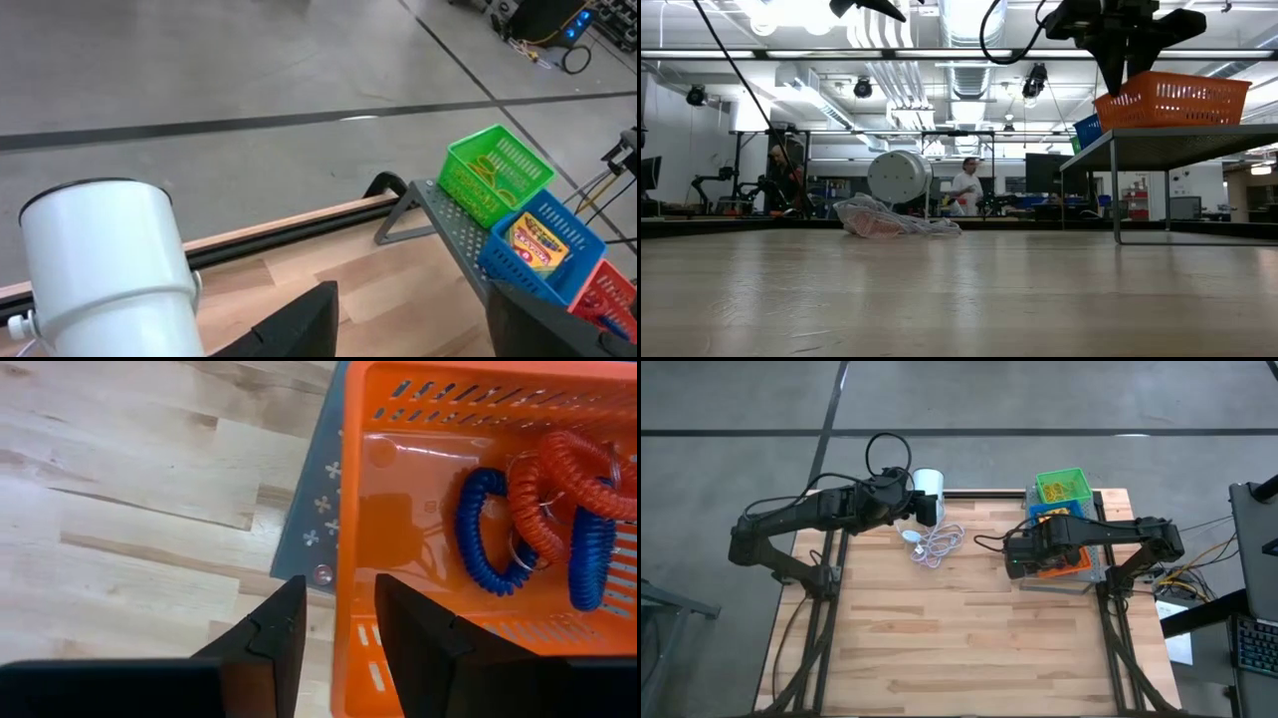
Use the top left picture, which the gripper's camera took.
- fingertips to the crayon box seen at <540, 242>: 42 cm
